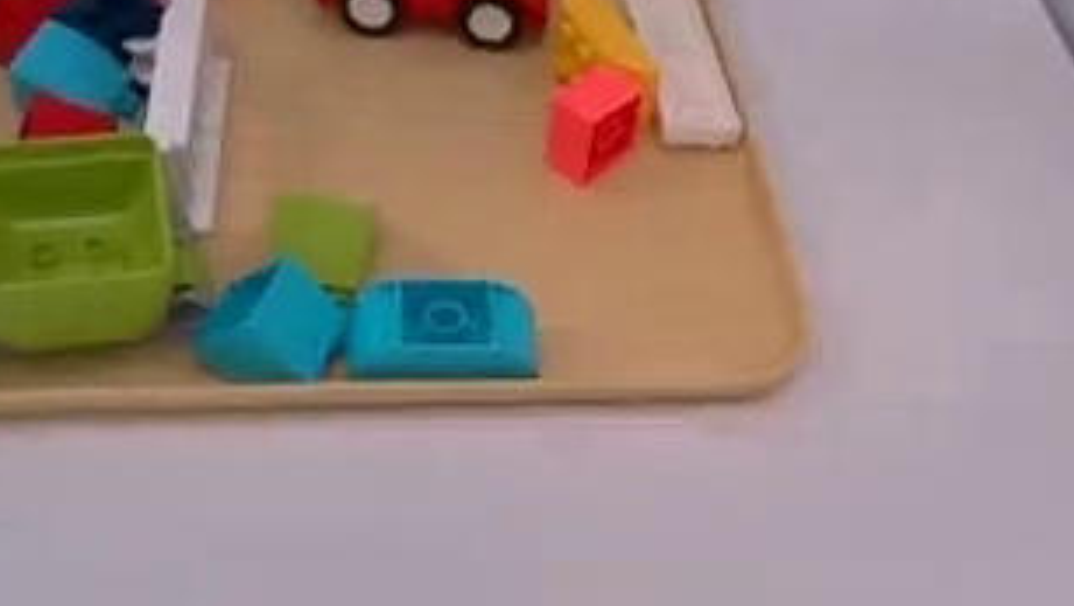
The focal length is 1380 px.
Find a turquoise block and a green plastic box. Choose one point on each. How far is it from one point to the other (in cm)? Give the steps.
Turquoise block: pixel (418, 327), depth: about 45.0 cm
Green plastic box: pixel (61, 222), depth: about 44.9 cm
Difference across the image: about 12.2 cm
Depth difference = 45.0 - 44.9 = 0.1 cm
Distance = sqrt(difference across the image^2 + depth difference^2) = sqrt(12.2^2 + 0.1^2) = 12.2 cm
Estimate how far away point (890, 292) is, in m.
0.530
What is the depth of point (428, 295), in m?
0.457
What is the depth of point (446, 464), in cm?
44.5
